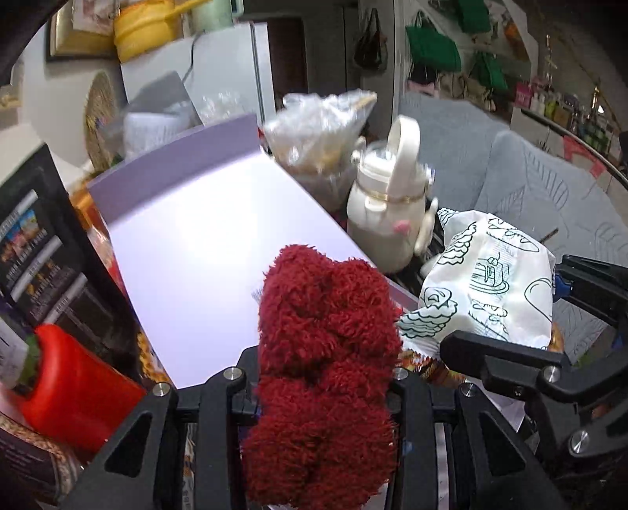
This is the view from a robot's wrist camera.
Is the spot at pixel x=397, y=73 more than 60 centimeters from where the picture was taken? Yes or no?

yes

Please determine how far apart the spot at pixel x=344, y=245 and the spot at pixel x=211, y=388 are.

20.4 centimeters

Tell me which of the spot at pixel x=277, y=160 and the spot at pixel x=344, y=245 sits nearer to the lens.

the spot at pixel x=344, y=245

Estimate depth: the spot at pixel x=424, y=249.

25.8 centimeters

